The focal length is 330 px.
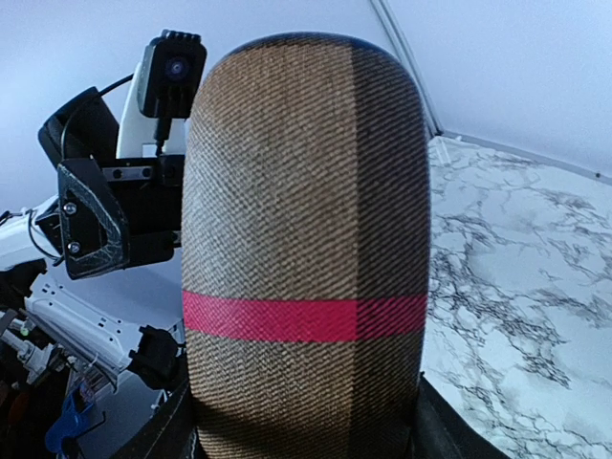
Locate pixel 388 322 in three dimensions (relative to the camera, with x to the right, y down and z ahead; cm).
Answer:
(2.0, 2.1, 6.9)

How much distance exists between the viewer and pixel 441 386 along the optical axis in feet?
1.090

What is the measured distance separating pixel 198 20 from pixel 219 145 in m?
0.603

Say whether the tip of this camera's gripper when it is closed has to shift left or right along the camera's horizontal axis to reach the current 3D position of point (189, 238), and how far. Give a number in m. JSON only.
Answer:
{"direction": "left", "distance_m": 0.026}

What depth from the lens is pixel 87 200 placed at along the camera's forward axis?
136 millimetres

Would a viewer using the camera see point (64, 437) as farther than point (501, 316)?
Yes

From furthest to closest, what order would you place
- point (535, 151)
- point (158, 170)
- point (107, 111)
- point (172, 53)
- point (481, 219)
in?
point (535, 151) → point (481, 219) → point (107, 111) → point (158, 170) → point (172, 53)

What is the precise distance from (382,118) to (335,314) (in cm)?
4.4

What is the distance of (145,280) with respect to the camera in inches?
25.73

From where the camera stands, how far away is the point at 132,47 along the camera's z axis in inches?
19.28

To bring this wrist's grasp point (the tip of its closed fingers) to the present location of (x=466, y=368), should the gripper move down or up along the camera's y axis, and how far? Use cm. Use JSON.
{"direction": "down", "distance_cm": 11.5}

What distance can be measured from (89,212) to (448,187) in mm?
589

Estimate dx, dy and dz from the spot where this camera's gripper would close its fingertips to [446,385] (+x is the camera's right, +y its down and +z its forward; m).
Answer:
(0.172, 0.133, 0.236)

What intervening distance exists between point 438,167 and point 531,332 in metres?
0.414

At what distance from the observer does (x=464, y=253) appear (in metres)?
0.455

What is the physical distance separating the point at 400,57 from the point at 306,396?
79.0cm

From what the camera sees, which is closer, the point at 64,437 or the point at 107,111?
the point at 107,111

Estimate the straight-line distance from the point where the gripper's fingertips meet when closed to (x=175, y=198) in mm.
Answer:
157

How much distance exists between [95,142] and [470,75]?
65.7 centimetres

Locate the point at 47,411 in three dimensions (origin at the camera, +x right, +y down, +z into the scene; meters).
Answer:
(-1.022, 0.751, 0.925)

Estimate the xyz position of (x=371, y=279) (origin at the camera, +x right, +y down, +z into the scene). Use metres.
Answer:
(0.015, 0.011, 0.068)

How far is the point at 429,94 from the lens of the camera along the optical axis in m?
0.712

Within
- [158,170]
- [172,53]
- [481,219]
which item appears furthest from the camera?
[481,219]

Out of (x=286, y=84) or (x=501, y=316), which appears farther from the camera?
(x=501, y=316)

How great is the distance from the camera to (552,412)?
232mm

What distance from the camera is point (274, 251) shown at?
0.221 feet

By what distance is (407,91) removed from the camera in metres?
0.073
